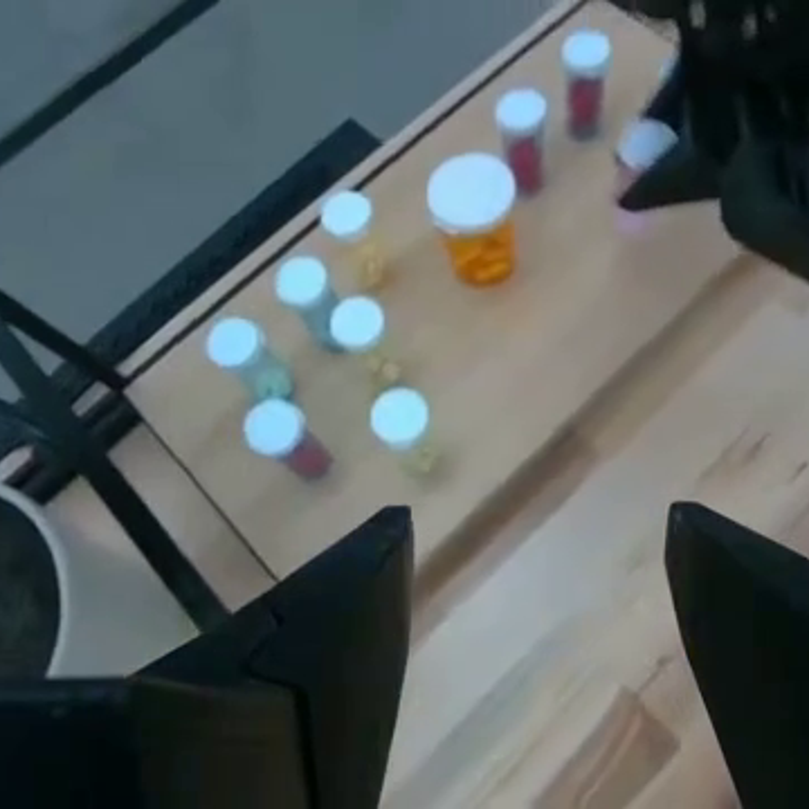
Please estimate how far the white round cap at 273,419 lies ahead of the gripper tips along its pointing axis. Give it in cm. Answer in a sentence.
The gripper's remaining advance to be level with the white round cap at 273,419 is 22.1 centimeters.
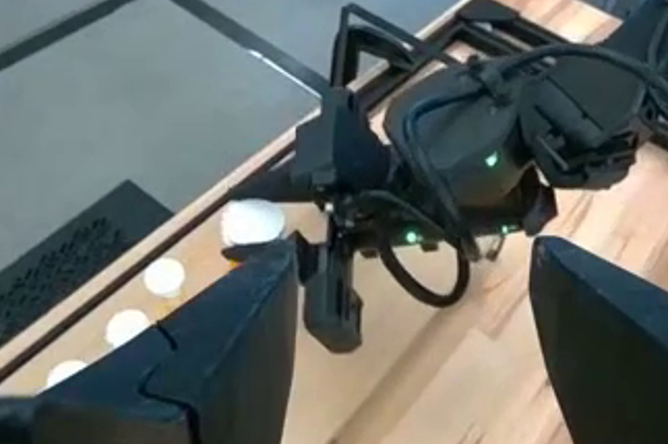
Please estimate how far the white cap at 164,273 lies ahead of the gripper tips along its pointing axis. Give it in cm. Answer in a sentence.
The gripper's remaining advance to be level with the white cap at 164,273 is 30.7 centimeters.
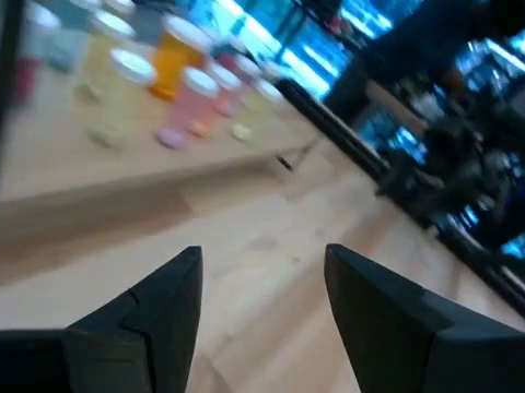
Please estimate how far the wide white cap at 223,76 lies ahead of the gripper tips along its pointing axis. Give it in cm. Answer in a sentence.
The gripper's remaining advance to be level with the wide white cap at 223,76 is 25.9 centimeters.
